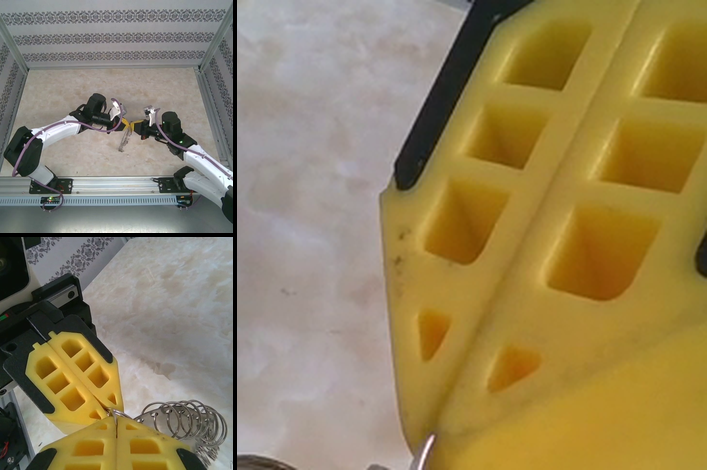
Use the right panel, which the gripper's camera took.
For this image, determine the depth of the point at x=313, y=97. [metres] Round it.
0.42 metres

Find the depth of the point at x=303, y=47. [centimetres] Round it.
45 centimetres

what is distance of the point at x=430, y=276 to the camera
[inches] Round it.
4 inches

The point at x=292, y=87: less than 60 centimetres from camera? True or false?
true

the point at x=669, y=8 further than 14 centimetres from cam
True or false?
false

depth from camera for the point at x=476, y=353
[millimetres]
84 millimetres

